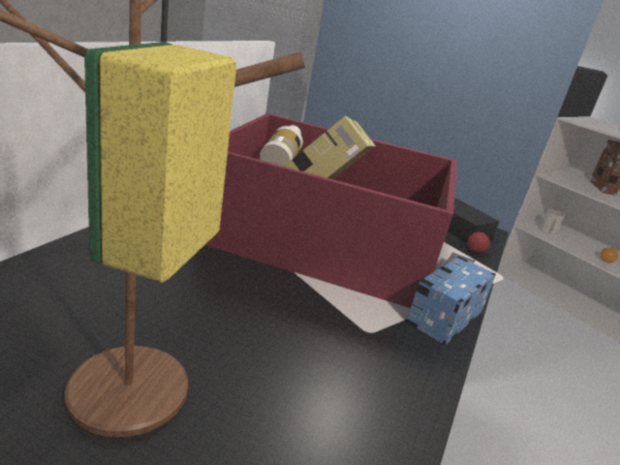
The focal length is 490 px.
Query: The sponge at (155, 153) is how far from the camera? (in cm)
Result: I'd say 20.6 cm.
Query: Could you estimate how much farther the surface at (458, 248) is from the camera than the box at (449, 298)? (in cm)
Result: Close to 32.9 cm.
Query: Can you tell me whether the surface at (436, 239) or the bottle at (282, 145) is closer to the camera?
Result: The nearer one is the surface at (436, 239).
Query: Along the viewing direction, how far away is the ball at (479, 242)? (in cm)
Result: Roughly 98.1 cm.
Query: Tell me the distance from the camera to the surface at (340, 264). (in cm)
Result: Maybe 78.3 cm.
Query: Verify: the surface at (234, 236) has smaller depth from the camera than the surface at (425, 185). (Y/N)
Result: Y
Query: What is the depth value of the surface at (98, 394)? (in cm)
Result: It's roughly 50.4 cm from the lens.
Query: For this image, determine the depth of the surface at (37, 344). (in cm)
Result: Maybe 57.1 cm.
